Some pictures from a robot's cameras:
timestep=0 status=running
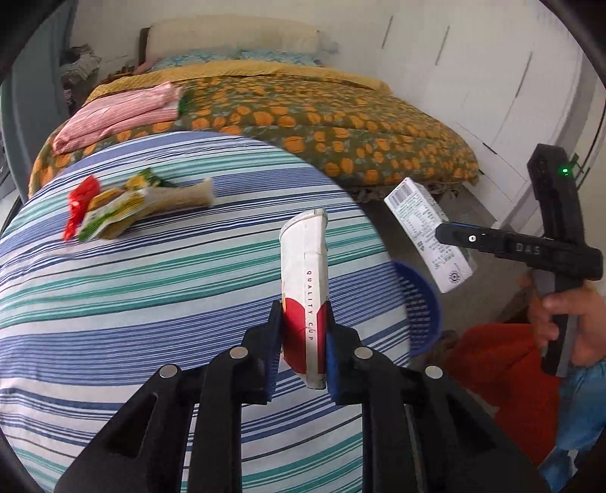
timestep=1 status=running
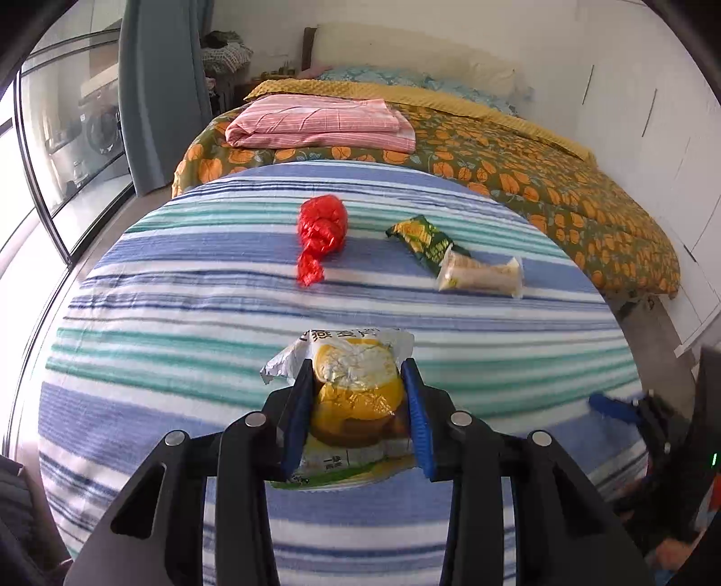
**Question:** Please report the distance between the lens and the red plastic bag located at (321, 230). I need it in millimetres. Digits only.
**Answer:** 236

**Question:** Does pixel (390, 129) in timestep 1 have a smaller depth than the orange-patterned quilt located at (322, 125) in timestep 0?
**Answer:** yep

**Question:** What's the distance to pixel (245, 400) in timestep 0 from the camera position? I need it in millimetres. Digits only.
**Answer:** 64

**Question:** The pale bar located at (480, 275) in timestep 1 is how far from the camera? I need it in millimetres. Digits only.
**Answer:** 237

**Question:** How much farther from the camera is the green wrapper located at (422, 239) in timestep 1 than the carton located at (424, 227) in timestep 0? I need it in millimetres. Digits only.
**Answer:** 60

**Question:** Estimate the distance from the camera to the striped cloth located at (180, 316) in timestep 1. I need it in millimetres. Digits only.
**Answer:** 195

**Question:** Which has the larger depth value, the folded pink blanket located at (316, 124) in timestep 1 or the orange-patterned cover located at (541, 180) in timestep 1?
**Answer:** orange-patterned cover

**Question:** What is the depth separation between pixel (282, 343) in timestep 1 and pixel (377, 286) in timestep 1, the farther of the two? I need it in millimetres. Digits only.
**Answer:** 48

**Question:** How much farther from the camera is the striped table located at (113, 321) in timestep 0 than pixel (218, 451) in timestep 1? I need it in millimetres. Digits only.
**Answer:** 86

